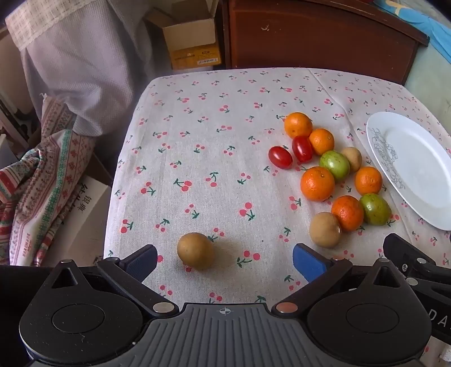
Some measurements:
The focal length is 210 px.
Which direction, left or right, is a sideways-moving arm going if it passes over the brown fruit seen at (194, 249) before the green fruit seen at (378, 212)?
=> right
In a mirror-image copy of the picture, is the brown fruit seen at (194, 249) farther left than the green fruit seen at (378, 212)?
=> no
